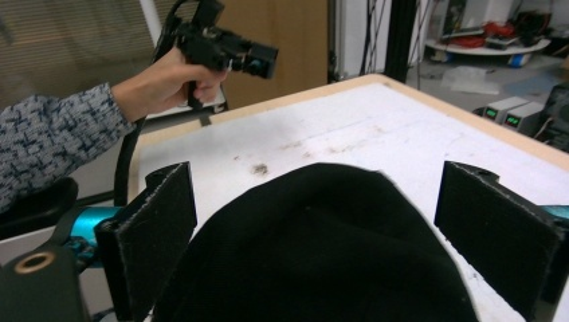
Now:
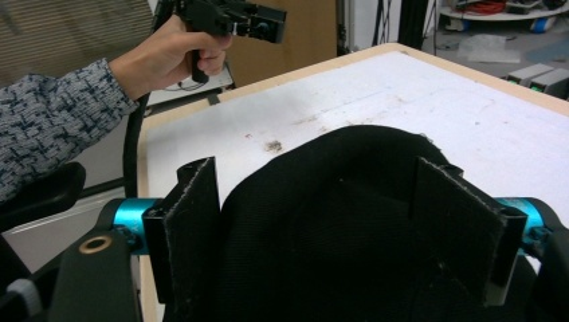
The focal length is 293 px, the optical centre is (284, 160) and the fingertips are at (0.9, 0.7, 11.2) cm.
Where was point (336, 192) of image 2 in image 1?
[304, 218]
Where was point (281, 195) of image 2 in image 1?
[256, 219]
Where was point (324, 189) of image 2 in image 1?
[292, 215]
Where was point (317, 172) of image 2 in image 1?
[286, 201]
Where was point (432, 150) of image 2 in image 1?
[387, 185]
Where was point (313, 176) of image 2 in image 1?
[283, 204]
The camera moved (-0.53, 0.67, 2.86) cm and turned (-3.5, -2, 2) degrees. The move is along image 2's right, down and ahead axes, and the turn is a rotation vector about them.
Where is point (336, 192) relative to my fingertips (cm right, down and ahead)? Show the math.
Same point in image 1: (304, 218)
Lens distortion: small
Without the rotation = (304, 218) rotated by (3.5, 2, -2) degrees = (316, 199)
Shift in x = 316 − 336 = -20 px
Pixels from centre = 316 − 284 = 32 px
Depth = (focal length × move right − pixels from centre × move ahead) ÷ shift = (293 × (-0.53) − 32 × 2.86) ÷ (-20) = (-155.29 − 91.52) ÷ (-20) = -246.81 ÷ (-20) = 12.3 cm
Right of the camera = (x − centre x) × depth ÷ focal length = (336 − 284) × 12.3 ÷ 293 = 2.2 cm
Down from the camera = (y − centre y) × depth ÷ focal length = (192 − 160) × 12.3 ÷ 293 = 1.3 cm
From the fingertips = (right, down, depth) − fingertips = (2.2, 1.3, 12.3) − (0.9, 0.7, 11.2) = (1.3, 0.6, 1.1) cm
Between the fingers? maybe
